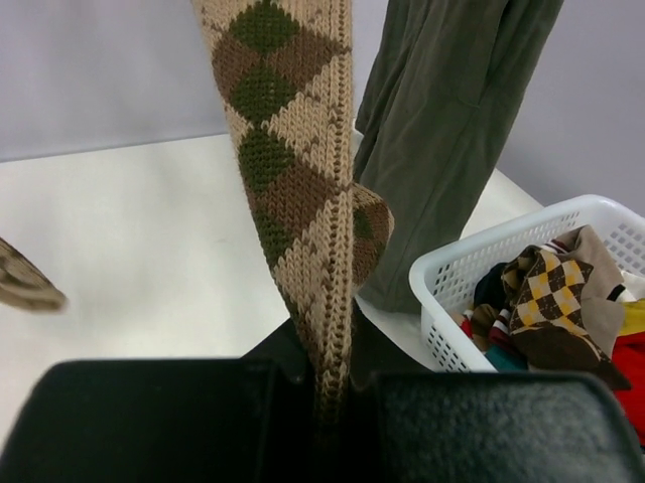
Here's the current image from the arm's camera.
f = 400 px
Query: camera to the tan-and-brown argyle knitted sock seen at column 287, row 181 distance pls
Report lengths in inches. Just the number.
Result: 3
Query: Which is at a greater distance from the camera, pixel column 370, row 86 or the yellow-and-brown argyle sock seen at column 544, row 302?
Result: pixel column 370, row 86
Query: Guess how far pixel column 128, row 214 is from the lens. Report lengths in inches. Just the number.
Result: 20
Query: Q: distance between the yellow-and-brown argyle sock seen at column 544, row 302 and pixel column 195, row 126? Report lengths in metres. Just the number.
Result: 0.57
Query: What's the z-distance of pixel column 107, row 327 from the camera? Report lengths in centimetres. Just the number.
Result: 39
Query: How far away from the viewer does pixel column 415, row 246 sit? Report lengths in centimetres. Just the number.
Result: 37
